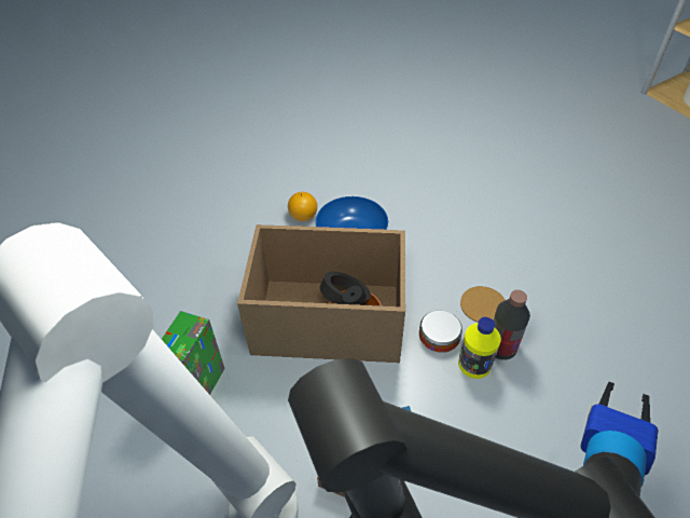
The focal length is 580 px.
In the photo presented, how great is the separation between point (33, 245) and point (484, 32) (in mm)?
1926

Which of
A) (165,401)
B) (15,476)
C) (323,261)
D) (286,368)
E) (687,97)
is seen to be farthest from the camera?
(687,97)

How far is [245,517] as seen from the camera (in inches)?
32.08

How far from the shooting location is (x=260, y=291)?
1.200 metres

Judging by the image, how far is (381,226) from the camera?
1.376 m

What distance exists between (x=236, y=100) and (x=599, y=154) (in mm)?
1056

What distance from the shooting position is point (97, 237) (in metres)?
1.392

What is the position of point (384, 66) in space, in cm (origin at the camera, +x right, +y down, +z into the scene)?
(12.8, -62.5, 189.3)

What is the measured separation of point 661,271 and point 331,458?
3.519 feet

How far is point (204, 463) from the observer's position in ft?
2.192

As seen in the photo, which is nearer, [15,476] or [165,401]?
[15,476]

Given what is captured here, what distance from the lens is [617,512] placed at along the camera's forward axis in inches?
25.12

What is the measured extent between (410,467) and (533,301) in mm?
774

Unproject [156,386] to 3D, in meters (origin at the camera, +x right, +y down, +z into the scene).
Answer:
(-0.166, 0.113, 0.515)

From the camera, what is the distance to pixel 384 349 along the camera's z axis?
3.672ft

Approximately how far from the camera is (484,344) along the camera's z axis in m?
1.053

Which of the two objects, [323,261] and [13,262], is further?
[323,261]
